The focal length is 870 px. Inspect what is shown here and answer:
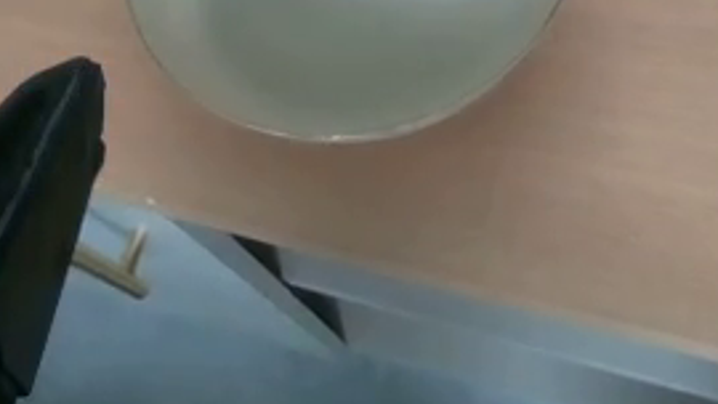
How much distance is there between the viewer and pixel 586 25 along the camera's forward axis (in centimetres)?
26.5

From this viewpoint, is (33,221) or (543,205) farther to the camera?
(543,205)

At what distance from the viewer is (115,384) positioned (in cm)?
104.9

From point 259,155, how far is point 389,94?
0.144 ft

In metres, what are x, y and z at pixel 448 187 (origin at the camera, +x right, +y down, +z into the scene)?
(0.026, -0.005, 0.254)

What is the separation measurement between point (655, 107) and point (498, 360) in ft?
2.112

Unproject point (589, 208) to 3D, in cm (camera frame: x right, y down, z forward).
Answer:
(6.5, 0.1, 24.6)

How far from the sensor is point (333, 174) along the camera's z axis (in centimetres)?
26.1

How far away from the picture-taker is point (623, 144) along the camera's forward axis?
0.821 feet

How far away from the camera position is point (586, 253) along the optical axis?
24.2 cm

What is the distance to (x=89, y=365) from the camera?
1.059 m

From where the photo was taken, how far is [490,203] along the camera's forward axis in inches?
9.86

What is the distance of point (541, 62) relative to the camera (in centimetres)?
26.3

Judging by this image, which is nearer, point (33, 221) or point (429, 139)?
point (33, 221)

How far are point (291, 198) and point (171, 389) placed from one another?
82.5 centimetres

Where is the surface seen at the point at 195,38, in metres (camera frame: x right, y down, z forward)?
(-0.052, -0.053, 0.276)

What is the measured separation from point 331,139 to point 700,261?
106 millimetres

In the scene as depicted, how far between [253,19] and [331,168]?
60mm

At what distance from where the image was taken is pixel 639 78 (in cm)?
25.6

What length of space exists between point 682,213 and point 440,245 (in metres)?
0.067
